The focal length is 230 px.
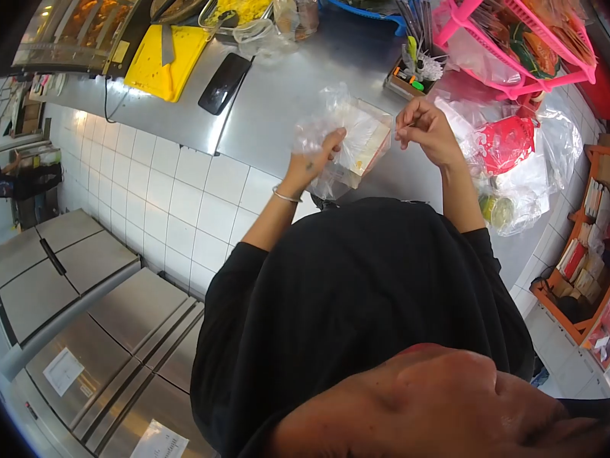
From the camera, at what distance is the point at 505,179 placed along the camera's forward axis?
42.1 centimetres

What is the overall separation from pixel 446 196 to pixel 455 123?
0.688 feet

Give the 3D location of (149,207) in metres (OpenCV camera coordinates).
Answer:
(-1.414, -0.194, 1.777)

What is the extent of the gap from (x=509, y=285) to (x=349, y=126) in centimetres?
72.1

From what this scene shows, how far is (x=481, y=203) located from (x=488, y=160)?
0.380 ft

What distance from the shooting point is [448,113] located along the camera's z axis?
405 mm

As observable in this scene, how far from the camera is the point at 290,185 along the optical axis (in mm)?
370

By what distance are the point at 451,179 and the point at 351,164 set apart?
0.183m

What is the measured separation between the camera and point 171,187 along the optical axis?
1661 millimetres

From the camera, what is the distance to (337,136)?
1.185 ft

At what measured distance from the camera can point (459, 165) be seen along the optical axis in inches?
11.95

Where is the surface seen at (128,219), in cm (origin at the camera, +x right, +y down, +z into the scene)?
(-183.7, -8.9, 191.0)

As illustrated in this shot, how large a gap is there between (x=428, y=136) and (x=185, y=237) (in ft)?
6.265

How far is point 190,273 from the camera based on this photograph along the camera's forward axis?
184.1 cm

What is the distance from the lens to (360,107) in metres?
0.387

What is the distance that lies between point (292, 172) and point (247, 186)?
1.226 m

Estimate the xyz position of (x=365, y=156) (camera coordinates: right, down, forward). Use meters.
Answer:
(0.110, -0.133, 0.403)

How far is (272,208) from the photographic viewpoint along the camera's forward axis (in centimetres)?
38.1

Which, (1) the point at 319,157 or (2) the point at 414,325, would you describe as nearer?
(2) the point at 414,325
